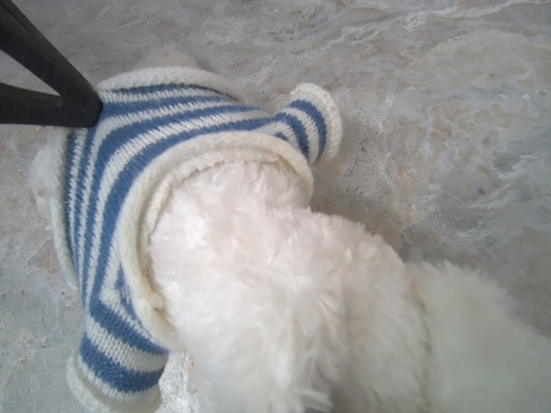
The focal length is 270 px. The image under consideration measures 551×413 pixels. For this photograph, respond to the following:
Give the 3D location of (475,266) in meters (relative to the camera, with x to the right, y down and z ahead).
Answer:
(0.136, 0.039, 0.189)

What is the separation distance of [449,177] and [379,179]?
5.0 cm

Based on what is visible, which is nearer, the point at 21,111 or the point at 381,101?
the point at 21,111

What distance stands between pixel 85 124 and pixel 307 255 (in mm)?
119

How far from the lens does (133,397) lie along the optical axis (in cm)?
10.9

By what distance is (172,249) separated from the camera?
0.095m

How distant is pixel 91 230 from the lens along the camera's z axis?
0.116 meters

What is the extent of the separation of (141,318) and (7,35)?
107 mm

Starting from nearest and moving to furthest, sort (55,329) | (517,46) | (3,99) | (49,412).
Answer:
(3,99) < (49,412) < (55,329) < (517,46)

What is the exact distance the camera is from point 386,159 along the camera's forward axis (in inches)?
8.94

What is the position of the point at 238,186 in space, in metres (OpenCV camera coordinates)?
(-0.014, -0.006, 0.103)

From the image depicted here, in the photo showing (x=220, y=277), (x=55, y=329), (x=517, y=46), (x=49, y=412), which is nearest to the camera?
(x=220, y=277)

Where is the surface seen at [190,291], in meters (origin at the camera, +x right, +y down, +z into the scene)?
(-0.029, 0.027, 0.088)

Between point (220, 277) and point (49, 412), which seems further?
point (49, 412)

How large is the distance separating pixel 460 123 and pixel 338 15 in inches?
6.15

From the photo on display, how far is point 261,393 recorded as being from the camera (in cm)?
6.7

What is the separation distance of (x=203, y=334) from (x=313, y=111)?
0.394ft

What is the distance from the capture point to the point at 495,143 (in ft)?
0.728

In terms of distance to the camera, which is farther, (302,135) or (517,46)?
(517,46)

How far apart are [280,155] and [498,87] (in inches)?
8.95

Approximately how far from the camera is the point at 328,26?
290 millimetres

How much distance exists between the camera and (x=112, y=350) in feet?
0.336

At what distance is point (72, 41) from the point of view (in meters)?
0.333
